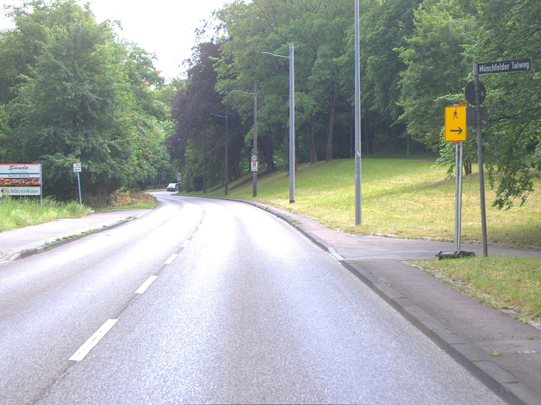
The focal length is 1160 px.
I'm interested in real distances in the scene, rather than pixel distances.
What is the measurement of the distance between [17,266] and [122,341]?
11871 mm

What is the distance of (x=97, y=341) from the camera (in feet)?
37.0

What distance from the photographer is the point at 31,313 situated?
558 inches

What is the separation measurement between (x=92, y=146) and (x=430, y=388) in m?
64.9

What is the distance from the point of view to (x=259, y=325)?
12.7 m

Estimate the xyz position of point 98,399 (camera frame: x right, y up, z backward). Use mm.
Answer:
(-1237, -1408, -8318)

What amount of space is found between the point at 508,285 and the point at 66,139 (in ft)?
197

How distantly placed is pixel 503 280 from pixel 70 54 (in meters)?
60.9

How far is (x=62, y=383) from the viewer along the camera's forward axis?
352 inches

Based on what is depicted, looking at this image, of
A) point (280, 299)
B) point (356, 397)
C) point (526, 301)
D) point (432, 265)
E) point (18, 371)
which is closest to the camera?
point (356, 397)

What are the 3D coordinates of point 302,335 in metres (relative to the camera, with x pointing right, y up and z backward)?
(0.32, -1.34, -11.71)

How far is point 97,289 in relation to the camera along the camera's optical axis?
1719 centimetres

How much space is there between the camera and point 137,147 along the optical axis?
73.3 m

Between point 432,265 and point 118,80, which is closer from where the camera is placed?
point 432,265

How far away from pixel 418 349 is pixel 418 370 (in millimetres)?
1191

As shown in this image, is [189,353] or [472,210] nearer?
[189,353]

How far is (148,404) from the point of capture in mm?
8171

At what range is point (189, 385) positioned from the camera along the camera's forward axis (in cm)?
885

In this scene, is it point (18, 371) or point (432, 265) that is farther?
point (432, 265)

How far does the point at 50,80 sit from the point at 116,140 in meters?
6.12

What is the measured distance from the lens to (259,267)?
2100 cm

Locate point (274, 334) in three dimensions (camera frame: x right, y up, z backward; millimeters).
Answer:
(36, -1341, -11864)

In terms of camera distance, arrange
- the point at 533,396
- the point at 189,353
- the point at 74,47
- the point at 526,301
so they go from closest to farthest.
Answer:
1. the point at 533,396
2. the point at 189,353
3. the point at 526,301
4. the point at 74,47
